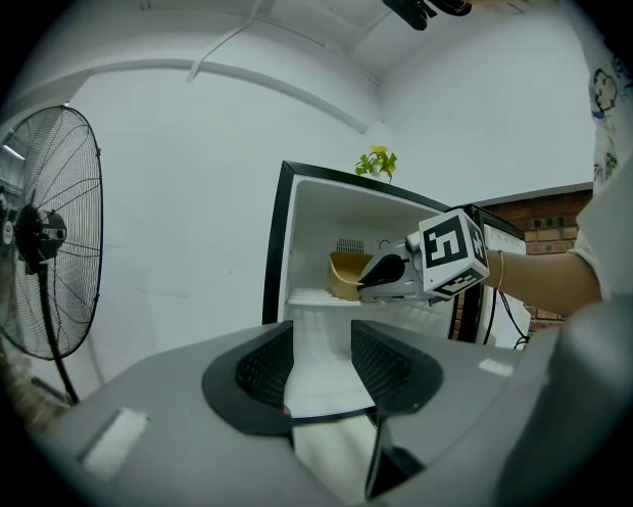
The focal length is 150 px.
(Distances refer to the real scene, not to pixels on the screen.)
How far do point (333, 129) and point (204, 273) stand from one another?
1.103m

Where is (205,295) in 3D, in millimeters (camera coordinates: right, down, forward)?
(-447, 173, 540)

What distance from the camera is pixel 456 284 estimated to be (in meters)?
0.137

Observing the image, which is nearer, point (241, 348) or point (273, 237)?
point (241, 348)

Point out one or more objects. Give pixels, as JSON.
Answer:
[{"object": "container", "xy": [343, 272]}]

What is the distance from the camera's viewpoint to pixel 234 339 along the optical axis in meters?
0.075

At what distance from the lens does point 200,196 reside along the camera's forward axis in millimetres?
558

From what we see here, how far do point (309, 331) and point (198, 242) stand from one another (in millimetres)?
553

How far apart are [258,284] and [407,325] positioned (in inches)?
21.78

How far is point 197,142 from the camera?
534mm

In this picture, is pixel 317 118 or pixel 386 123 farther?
pixel 386 123

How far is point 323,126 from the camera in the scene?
2.672 ft

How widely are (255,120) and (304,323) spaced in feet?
3.270

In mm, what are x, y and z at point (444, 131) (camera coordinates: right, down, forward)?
(747, -716, 583)

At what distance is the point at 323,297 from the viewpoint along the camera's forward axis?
0.290 meters

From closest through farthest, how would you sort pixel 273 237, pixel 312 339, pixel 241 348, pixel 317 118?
pixel 241 348
pixel 273 237
pixel 312 339
pixel 317 118

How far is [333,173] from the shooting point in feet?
0.748

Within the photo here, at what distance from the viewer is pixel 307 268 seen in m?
0.420
